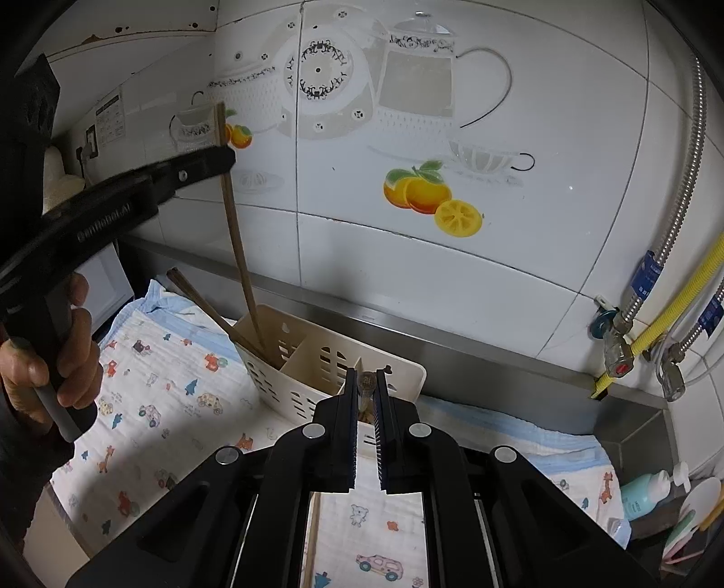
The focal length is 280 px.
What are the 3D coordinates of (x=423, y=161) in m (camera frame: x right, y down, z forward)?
(0.056, -0.132, 0.223)

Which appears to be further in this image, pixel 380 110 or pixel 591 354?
pixel 591 354

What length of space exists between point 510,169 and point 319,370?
0.301 metres

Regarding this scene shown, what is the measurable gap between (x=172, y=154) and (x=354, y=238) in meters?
0.322

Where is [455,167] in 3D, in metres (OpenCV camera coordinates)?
(0.084, -0.125, 0.215)

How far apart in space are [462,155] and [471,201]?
45 mm

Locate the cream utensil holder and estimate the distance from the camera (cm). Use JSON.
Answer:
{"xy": [317, 362], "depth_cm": 32.3}

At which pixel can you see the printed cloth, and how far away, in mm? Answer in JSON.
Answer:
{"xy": [172, 388], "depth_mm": 350}

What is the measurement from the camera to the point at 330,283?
0.357m

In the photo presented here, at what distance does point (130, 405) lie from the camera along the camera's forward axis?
310 mm

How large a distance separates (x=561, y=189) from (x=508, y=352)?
208 millimetres

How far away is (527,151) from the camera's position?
0.588ft

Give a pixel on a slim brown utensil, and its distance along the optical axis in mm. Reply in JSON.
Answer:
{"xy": [366, 384], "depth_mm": 121}

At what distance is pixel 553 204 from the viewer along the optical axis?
19.7 cm

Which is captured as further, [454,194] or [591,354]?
[591,354]

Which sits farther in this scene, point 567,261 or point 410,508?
point 410,508

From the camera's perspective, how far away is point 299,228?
0.318m

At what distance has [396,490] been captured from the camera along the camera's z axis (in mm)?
64

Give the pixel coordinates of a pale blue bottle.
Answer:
(642, 494)

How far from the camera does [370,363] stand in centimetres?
28.0

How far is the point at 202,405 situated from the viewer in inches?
13.39
